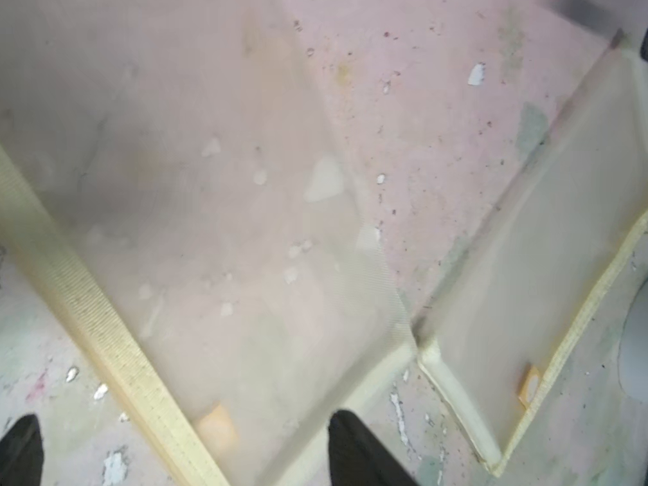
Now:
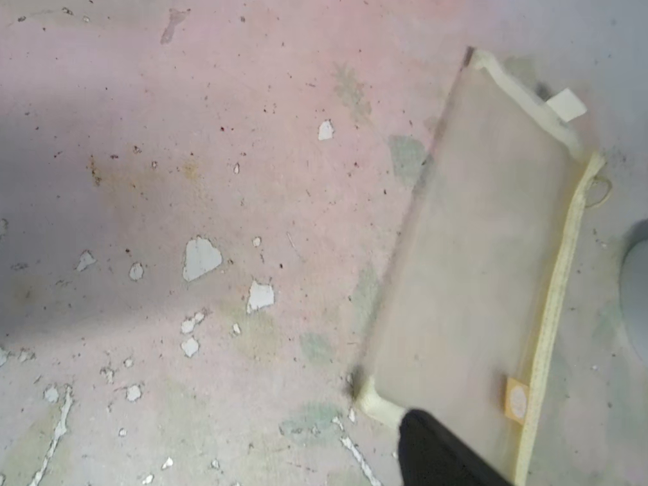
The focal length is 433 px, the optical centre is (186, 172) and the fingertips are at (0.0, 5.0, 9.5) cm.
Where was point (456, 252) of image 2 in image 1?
[536, 242]
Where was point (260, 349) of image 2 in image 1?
[351, 293]
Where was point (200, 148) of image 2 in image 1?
[360, 50]
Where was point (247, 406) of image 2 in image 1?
[324, 347]
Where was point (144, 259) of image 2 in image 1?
[272, 164]
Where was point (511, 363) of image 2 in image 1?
[537, 355]
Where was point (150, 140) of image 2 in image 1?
[314, 19]
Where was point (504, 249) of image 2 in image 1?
[570, 251]
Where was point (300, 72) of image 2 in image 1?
out of view
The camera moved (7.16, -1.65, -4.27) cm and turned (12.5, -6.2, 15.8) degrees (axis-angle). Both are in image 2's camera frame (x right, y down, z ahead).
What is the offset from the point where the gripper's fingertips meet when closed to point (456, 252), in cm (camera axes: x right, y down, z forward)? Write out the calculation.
Match in image 1: (536, 242)
Lens distortion: small
Without the rotation = (536, 242) rotated by (-12.5, 6.2, -15.8) degrees = (658, 233)
Shift in x = 658 - 456 = 202 px
Pixels from centre = 658 - 186 = 472 px
Depth = (focal length · move right - pixels from centre · move ahead) / shift = (433 · 7.16 - 472 · (-4.27)) / 202 = (3100.28 - (-2015.44)) / 202 = 5115.72 / 202 = 25.3 cm
Right of the camera ≈ 15.8 cm
Down from the camera ≈ 4.3 cm
From the fingertips = (right, down, depth) - fingertips = (15.8, 4.3, 25.3) - (0.0, 5.0, 9.5) = (15.8, -0.7, 15.8) cm
Would the fingertips close on that exact spot? no
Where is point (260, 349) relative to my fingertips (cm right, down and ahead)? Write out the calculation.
Match in image 1: (351, 293)
Lens distortion: small
Without the rotation = (351, 293) rotated by (-12.5, 6.2, -15.8) degrees = (468, 346)
Shift in x = 468 - 260 = 208 px
Pixels from centre = 468 - 186 = 282 px
Depth = (focal length · move right - pixels from centre · move ahead) / shift = (433 · 7.16 - 282 · (-4.27)) / 208 = (3100.28 - (-1204.14)) / 208 = 4304.42 / 208 = 20.7 cm
Right of the camera ≈ 3.5 cm
Down from the camera ≈ 7.9 cm
From the fingertips = (right, down, depth) - fingertips = (3.5, 7.9, 20.7) - (0.0, 5.0, 9.5) = (3.5, 2.9, 11.2) cm
Would the fingertips close on that exact spot? no
